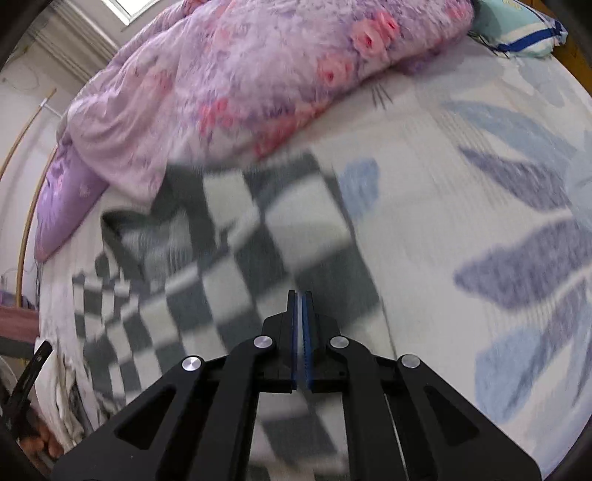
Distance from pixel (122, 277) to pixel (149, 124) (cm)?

23.9

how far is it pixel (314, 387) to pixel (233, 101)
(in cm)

23.9

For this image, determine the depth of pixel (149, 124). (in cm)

25.7

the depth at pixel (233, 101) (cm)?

19.3

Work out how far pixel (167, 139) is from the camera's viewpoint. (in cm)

24.5

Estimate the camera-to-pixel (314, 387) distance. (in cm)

6.4

